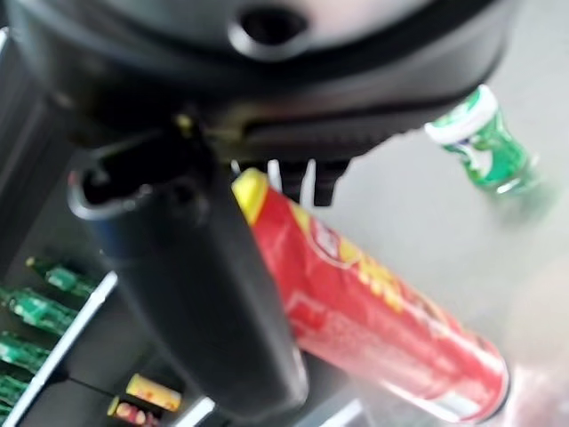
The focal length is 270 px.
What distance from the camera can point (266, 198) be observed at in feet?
0.41

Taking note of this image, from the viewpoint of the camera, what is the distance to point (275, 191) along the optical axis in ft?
0.43

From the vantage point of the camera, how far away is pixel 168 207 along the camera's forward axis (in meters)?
0.06

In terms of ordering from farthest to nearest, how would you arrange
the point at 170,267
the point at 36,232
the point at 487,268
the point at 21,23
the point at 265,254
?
the point at 36,232
the point at 487,268
the point at 265,254
the point at 170,267
the point at 21,23

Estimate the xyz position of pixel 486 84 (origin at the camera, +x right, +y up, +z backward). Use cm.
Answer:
(27.9, 19.0, -36.8)

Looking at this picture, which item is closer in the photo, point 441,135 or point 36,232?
point 441,135

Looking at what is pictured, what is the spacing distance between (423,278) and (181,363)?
25.5cm

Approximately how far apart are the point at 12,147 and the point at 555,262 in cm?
104.0

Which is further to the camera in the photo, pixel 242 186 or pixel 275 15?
pixel 242 186

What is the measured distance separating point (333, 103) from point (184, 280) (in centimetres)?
5.0

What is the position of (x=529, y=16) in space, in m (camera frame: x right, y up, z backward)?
(0.361, 0.303, -0.382)

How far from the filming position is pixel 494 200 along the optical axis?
25.2 centimetres

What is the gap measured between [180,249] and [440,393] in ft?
0.56

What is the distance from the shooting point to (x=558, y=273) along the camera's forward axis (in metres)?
0.18

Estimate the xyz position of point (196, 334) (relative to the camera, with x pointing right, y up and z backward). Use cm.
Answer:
(-2.2, -2.8, -6.8)

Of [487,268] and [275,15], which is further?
[487,268]

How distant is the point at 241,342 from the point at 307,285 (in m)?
0.05

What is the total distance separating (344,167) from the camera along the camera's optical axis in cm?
18.2

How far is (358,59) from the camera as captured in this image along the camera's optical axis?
4.4 centimetres

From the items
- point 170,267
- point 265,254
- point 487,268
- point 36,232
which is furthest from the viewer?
point 36,232

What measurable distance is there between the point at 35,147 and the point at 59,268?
37.1 cm

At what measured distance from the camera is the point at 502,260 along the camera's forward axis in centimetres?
21.6

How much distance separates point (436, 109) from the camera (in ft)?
0.18
